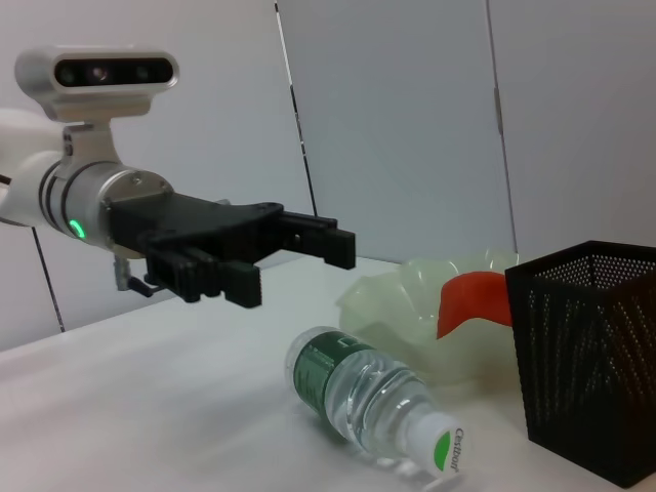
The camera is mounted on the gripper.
Report the depth value at the bottle at <372, 400>. [centimeters] Roughly is fine.

~37 cm.

Between the surface at <34, 413> and the surface at <416, 468>, which is at greater depth?

The surface at <34, 413>.

Is the surface at <176, 437> less than 37 cm from the camera? True or false?

False.

What's the camera's distance to the surface at <96, 309>, in centimeters? Roughly is fine.

~87 cm.

